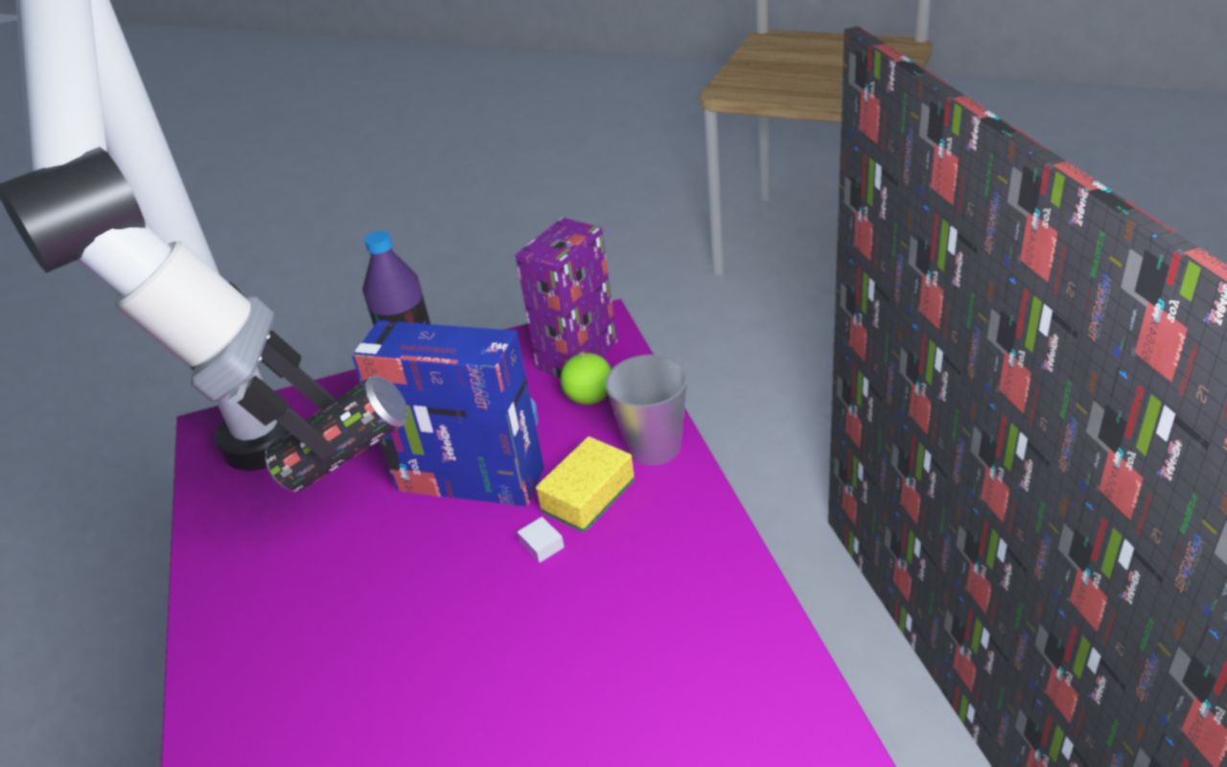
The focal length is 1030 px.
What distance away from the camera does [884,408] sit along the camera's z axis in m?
1.507

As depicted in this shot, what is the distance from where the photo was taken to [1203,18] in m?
2.911

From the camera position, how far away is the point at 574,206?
2.891 m

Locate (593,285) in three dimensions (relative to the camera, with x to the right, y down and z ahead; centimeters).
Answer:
(-2.4, -12.1, 127.1)

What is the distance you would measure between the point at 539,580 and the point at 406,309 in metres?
0.381

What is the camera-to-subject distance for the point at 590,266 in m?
1.253

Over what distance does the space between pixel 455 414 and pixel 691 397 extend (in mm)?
1167

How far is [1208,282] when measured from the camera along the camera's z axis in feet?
2.740

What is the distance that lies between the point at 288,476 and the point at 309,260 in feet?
6.510

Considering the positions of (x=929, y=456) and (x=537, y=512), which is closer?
(x=537, y=512)

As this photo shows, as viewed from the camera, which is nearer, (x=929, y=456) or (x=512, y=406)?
(x=512, y=406)

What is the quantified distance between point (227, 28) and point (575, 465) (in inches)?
157.75

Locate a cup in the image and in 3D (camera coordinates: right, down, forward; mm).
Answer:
[654, 422], at (44, 42, 1117)

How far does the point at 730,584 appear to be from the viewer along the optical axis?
3.362 feet

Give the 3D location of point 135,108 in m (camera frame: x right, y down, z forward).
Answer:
(-0.450, -0.259, 0.975)

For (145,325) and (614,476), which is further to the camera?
(614,476)

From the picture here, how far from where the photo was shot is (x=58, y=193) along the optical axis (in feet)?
2.543

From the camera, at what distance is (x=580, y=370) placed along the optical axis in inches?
48.36
